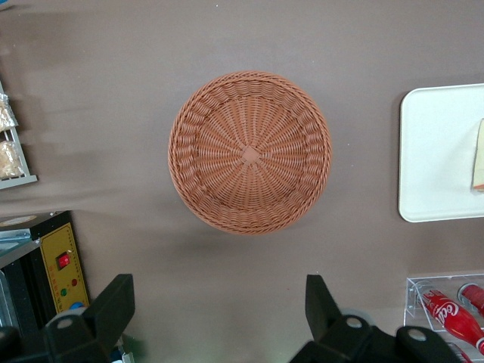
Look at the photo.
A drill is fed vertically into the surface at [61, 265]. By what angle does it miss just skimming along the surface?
1°
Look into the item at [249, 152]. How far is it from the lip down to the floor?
5 centimetres
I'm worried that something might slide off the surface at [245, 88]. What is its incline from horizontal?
57°
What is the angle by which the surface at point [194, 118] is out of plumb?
36°
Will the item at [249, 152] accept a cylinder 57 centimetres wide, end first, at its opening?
No
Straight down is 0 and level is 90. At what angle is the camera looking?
10°
